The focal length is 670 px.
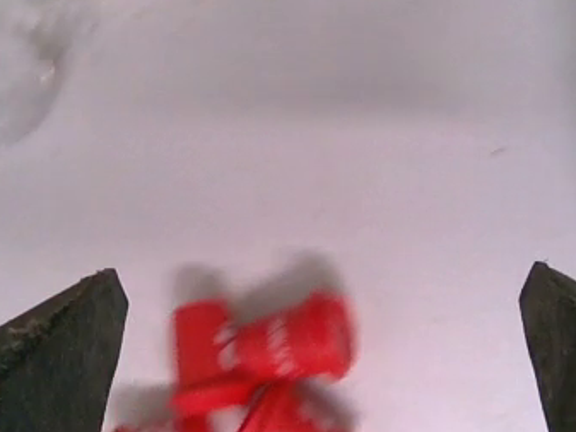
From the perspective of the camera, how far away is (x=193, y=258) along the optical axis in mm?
300

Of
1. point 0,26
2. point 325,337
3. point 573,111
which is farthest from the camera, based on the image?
point 0,26

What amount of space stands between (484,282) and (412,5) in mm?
124

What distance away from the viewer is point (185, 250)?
30.1 centimetres

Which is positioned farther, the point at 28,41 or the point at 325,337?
the point at 28,41

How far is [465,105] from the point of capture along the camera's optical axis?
285 millimetres

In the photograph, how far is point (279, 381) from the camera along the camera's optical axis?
0.267 metres

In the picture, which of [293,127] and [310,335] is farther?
[293,127]

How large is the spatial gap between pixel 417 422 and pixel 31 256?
189 millimetres

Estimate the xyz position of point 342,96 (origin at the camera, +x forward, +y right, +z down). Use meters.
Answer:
(0.294, 0.024, -0.053)

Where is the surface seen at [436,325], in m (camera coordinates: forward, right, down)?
(0.280, 0.062, 0.045)

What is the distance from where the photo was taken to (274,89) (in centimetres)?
30.0

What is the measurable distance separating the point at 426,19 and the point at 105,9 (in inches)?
5.99

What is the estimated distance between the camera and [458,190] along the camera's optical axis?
28.3cm

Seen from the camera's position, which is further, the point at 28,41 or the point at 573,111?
the point at 28,41

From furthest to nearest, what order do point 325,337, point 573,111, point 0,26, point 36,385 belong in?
1. point 0,26
2. point 573,111
3. point 325,337
4. point 36,385

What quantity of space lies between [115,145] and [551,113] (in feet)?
0.636

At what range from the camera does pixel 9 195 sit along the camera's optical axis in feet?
1.043

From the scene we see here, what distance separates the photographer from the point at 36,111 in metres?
0.314

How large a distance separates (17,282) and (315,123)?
15.7 cm

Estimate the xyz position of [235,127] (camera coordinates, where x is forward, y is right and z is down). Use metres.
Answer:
(0.302, -0.024, -0.040)

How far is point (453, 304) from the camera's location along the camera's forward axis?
279 millimetres

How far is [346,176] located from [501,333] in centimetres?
9.1
